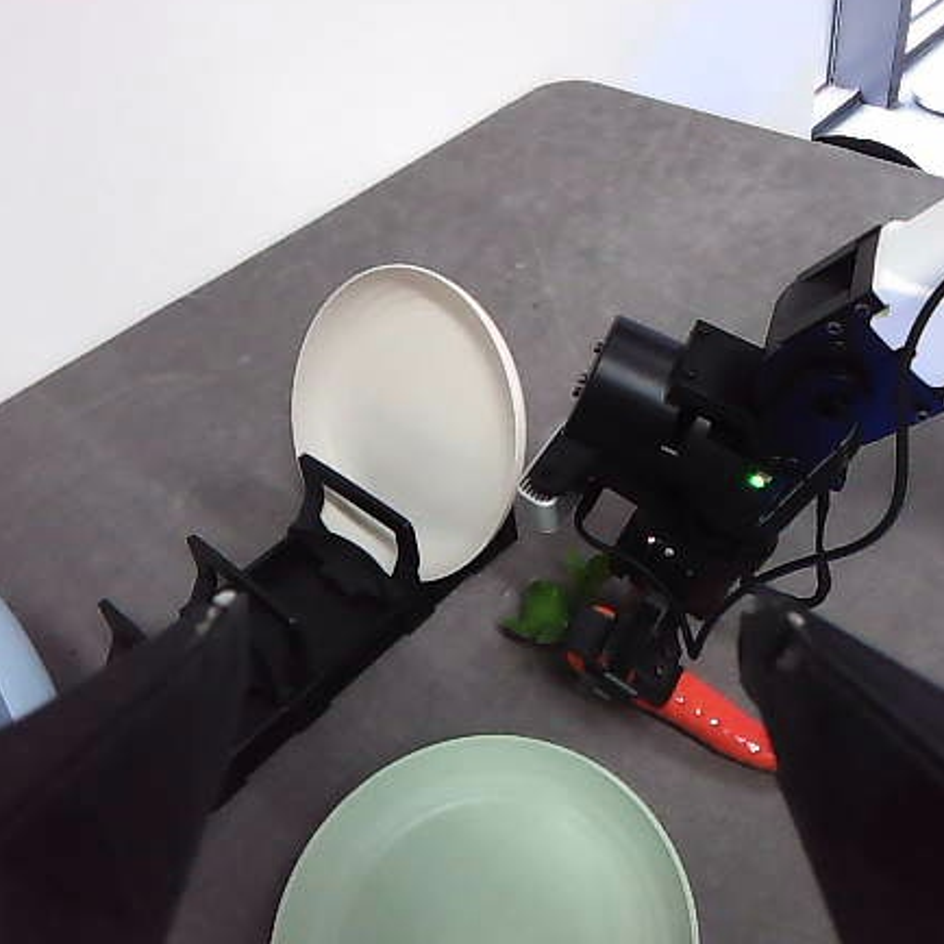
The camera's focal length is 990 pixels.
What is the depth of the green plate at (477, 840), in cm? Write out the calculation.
True span ≈ 17.8 cm
Opposite edges: (312, 839), (668, 839)
Span in pixels = 668 - 312 = 356 px
Distance = focal length * true span / span in pixels = 990 * 17.8 / 356 = 49.5 cm
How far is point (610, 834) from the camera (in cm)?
50.1
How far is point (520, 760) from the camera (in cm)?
52.7
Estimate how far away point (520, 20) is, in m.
1.11
